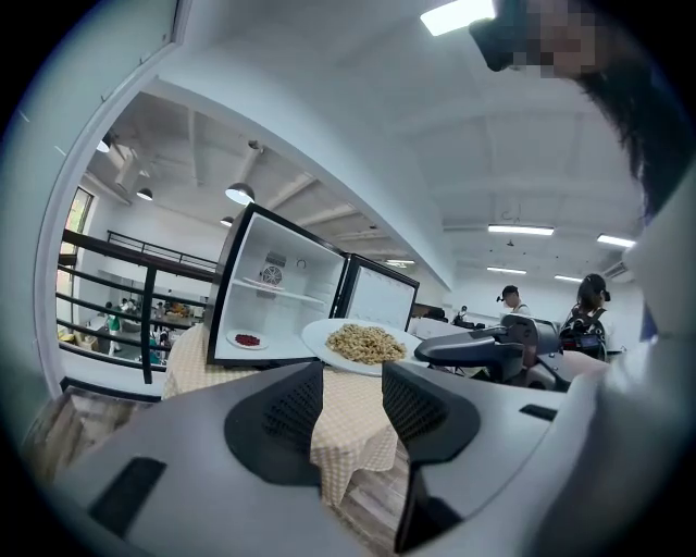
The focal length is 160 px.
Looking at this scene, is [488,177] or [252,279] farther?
[488,177]

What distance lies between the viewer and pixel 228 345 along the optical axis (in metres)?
0.430

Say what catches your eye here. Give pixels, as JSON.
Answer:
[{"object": "plate", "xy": [317, 338]}]

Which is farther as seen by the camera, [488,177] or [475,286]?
[475,286]

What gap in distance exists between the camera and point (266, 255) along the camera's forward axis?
63.2cm

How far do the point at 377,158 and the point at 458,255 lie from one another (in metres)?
4.449

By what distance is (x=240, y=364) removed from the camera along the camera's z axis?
41.0cm

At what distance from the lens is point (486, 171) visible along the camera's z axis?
2021 mm

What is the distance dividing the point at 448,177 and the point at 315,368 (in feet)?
11.991

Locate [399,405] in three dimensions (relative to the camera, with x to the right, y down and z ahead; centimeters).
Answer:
(3.1, 7.8, 8.5)

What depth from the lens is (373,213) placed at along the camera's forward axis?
2061mm

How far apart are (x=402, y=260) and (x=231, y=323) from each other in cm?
534.8

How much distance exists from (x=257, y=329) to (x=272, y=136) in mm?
1509

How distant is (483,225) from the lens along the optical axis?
3.265 metres

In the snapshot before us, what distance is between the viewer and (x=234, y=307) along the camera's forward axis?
559 mm

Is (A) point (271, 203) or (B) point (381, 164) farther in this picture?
(A) point (271, 203)

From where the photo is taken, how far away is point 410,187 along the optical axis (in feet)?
8.401

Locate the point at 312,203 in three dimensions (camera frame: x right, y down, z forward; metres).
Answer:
(-1.031, -2.098, 4.219)
